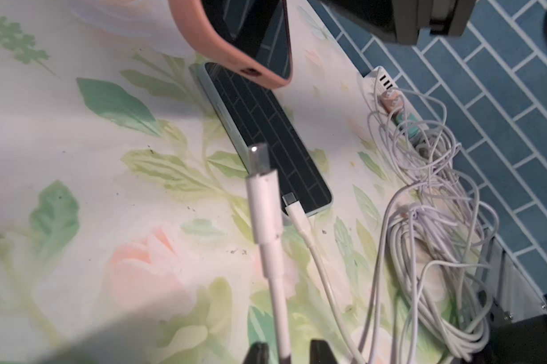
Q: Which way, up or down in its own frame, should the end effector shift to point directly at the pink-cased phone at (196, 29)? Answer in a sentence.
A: In the gripper's own frame, pointing straight at the pink-cased phone at (196, 29) requires the gripper to move up.
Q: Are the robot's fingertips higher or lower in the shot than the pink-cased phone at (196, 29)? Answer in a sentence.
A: The robot's fingertips are lower in the shot.
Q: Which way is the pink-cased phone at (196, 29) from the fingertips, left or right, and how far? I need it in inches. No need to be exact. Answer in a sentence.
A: The off-center distance of the pink-cased phone at (196, 29) from the gripper centerline is 1 inch left.
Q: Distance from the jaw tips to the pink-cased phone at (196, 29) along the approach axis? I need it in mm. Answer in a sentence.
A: In the pointing direction, the distance still to close between the jaws and the pink-cased phone at (196, 29) is 39 millimetres.
